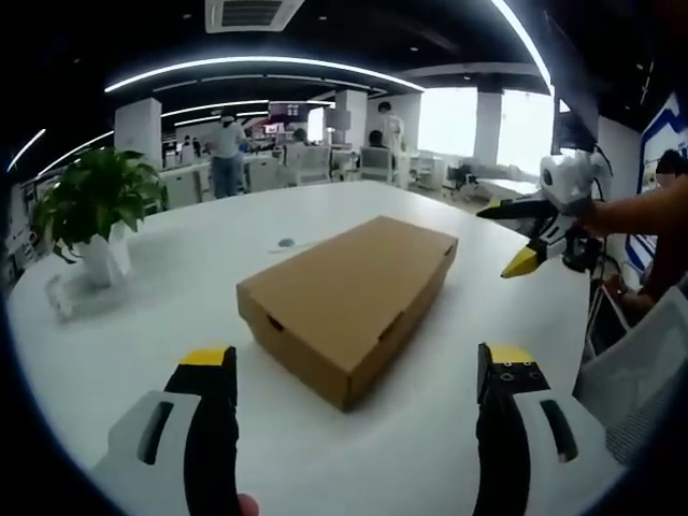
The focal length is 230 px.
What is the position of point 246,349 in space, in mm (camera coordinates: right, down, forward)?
(-134, 125, 244)

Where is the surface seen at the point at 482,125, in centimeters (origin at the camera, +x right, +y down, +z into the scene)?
(281.8, -273.6, 388.4)

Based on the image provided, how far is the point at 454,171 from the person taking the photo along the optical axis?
13.569ft

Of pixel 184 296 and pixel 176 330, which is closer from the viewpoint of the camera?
pixel 176 330

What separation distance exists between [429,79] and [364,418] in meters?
6.338

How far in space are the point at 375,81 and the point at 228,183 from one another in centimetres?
496.8

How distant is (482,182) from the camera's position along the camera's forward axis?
2001 mm

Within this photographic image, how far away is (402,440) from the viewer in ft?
0.514

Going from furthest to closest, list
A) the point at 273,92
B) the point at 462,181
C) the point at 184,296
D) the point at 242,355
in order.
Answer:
the point at 273,92 → the point at 462,181 → the point at 184,296 → the point at 242,355

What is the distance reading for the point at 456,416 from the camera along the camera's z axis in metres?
0.173

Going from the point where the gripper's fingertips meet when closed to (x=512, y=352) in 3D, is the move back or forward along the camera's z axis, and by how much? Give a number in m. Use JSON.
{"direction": "back", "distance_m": 0.042}

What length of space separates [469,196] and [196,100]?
717.8 cm

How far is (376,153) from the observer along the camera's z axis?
292.1cm

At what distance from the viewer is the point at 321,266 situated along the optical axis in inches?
10.25

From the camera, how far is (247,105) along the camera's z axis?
506.5 centimetres

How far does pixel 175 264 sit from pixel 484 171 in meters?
5.001

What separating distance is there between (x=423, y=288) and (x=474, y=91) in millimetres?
5670

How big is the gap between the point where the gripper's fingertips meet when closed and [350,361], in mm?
39

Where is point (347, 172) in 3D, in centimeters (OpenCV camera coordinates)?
(-11.1, -147.2, 417.8)

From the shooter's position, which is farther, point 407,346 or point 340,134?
point 340,134

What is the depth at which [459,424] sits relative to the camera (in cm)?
16.4

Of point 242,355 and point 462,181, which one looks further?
point 462,181

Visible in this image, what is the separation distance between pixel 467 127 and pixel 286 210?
5.181 m

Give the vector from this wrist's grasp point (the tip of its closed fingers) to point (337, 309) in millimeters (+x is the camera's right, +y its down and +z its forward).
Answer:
(-12, 2, 75)

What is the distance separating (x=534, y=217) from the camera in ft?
0.868

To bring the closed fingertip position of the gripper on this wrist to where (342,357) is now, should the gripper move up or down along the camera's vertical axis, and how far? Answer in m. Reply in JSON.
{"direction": "down", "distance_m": 0.027}

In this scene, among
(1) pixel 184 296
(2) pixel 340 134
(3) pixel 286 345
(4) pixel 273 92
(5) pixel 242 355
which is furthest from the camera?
(4) pixel 273 92
